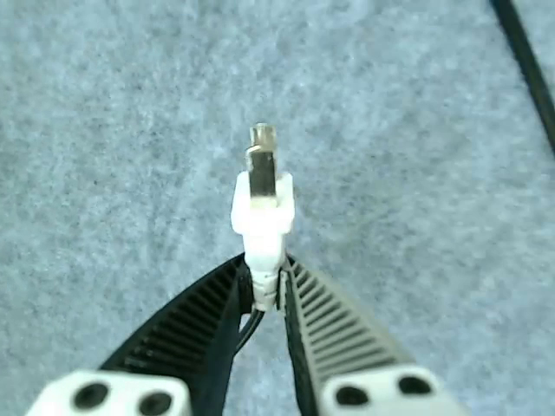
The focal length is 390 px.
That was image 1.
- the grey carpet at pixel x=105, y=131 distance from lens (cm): 13.4
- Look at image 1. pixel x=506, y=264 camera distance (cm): 16.5
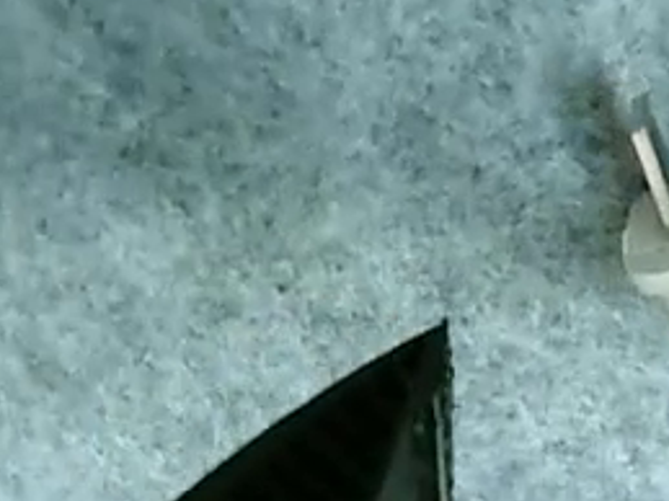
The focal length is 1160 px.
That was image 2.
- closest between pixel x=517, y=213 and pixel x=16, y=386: pixel x=517, y=213
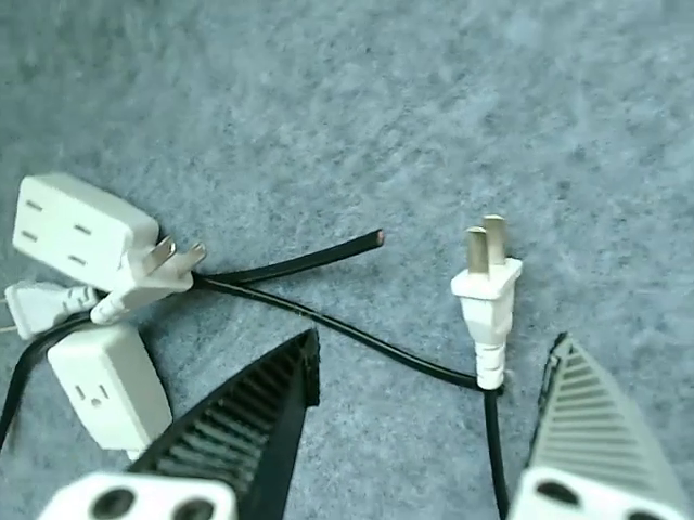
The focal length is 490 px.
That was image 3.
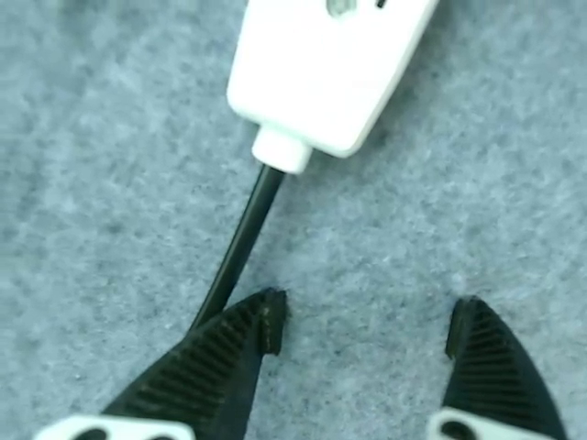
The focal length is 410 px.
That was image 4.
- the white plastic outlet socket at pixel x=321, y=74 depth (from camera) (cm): 10.0
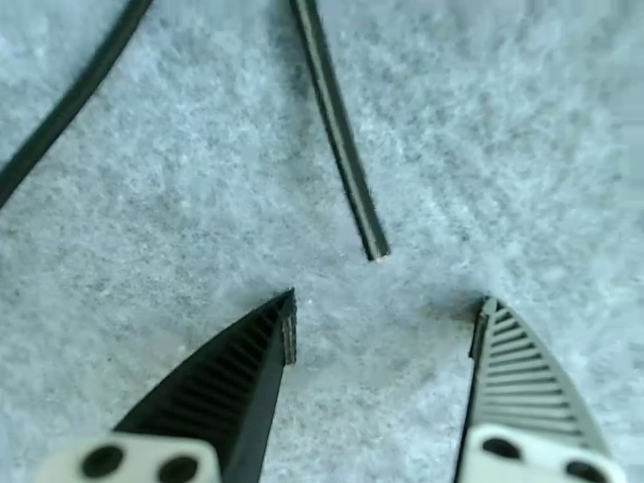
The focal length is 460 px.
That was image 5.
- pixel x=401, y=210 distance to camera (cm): 10.8
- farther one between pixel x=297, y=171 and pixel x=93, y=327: pixel x=93, y=327
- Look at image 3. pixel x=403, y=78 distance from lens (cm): 14.7
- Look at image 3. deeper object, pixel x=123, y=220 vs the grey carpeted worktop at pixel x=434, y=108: pixel x=123, y=220
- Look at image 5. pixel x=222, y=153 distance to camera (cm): 10.3
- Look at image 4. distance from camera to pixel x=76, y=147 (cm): 13.7
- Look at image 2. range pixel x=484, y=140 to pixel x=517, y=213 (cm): 1.0
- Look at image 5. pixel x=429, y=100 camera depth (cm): 9.5
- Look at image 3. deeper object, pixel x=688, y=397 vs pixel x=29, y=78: pixel x=29, y=78
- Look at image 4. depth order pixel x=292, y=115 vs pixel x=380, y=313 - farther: pixel x=380, y=313
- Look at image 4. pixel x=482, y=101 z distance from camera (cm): 12.5
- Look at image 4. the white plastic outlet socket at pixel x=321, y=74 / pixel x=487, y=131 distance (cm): 5.9
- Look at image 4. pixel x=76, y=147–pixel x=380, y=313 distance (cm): 11.8
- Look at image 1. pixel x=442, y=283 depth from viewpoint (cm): 16.8
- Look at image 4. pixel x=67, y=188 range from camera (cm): 14.2
